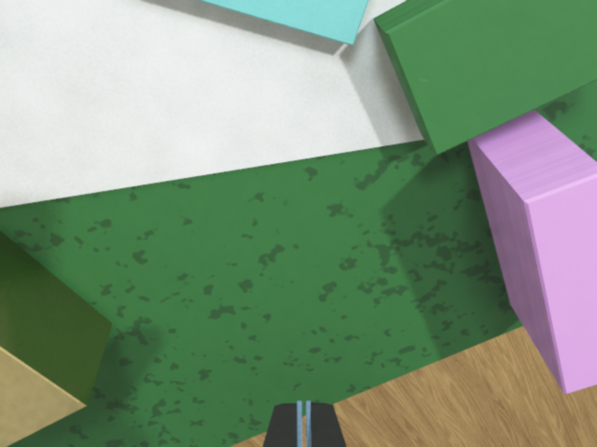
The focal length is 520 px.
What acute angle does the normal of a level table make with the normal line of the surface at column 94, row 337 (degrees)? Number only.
90
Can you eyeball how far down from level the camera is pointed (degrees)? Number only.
56
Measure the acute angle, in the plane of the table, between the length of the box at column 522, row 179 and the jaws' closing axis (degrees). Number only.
67
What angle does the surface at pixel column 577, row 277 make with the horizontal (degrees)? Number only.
0
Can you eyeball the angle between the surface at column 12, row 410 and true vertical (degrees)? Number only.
90
